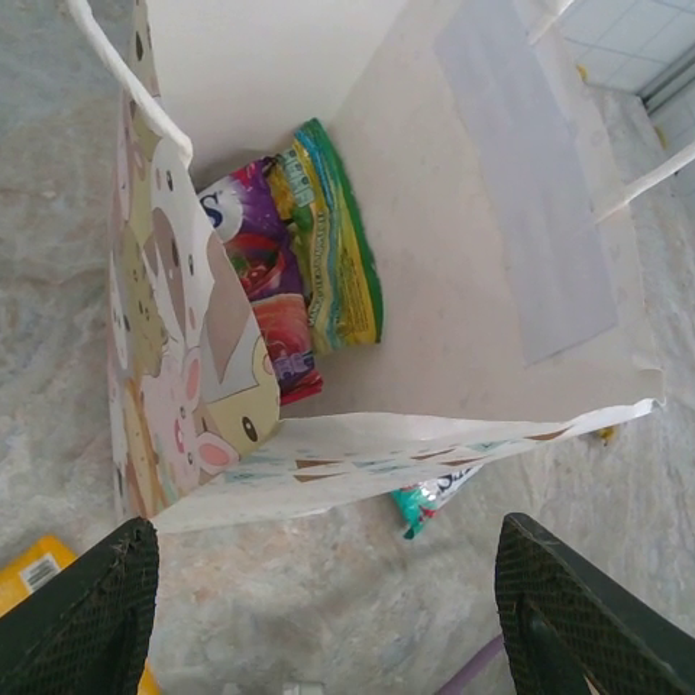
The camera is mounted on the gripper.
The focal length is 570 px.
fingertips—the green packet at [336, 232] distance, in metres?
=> 0.233
